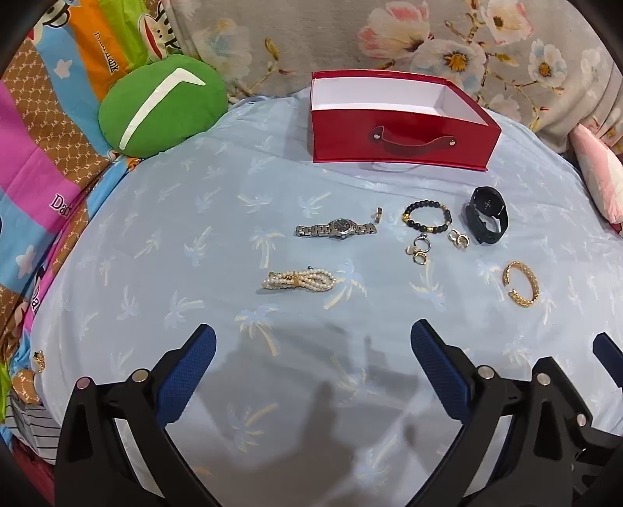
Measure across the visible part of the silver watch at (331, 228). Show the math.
Physical size ≈ 9.1 cm
Edges: (296, 228), (375, 228)
Apparent size = 375 − 296 = 79 px
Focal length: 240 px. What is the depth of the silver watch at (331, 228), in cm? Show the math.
Depth = focal length × physical size ÷ apparent size = 240 × 9.1 ÷ 79 = 27.6 cm
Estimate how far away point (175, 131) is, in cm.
47.0
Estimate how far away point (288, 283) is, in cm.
22.3
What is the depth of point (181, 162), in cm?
41.8
